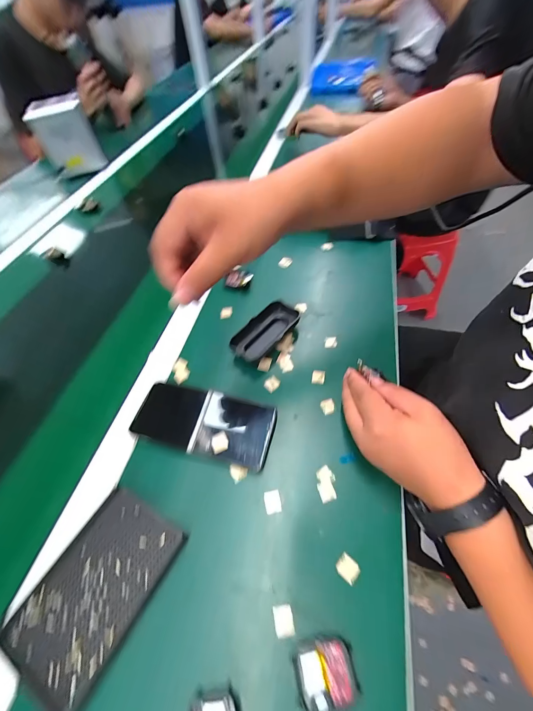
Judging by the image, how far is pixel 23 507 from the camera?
654mm

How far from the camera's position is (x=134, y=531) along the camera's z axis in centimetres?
27.7

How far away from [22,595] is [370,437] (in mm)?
326

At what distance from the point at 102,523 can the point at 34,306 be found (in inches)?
46.38

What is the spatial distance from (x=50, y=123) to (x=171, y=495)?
95.9 centimetres

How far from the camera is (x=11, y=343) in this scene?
112.9 cm

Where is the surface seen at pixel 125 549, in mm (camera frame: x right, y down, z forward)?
(-131, 180, 268)

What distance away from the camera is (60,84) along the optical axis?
0.907 metres

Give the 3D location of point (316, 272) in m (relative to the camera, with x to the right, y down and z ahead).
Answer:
(0.095, -0.157, 0.551)

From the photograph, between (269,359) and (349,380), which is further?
(269,359)

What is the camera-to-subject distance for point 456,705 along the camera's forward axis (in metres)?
0.677

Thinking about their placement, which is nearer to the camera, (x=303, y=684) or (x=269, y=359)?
(x=303, y=684)

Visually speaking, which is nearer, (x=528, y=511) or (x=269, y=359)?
(x=528, y=511)

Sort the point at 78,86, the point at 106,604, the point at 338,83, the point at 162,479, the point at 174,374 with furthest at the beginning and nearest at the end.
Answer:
the point at 338,83, the point at 78,86, the point at 174,374, the point at 162,479, the point at 106,604

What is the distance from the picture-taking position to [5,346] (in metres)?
1.125

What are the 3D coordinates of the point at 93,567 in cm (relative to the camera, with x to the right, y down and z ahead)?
(-15.6, 19.2, 26.2)

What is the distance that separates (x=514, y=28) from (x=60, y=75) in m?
1.221

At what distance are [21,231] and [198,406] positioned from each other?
944 millimetres

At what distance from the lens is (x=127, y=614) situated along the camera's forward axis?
242 mm

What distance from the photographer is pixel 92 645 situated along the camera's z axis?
9.11 inches

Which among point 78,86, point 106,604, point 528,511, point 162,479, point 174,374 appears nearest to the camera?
point 528,511

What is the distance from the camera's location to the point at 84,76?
2.898 ft

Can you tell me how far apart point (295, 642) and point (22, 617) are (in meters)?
0.231
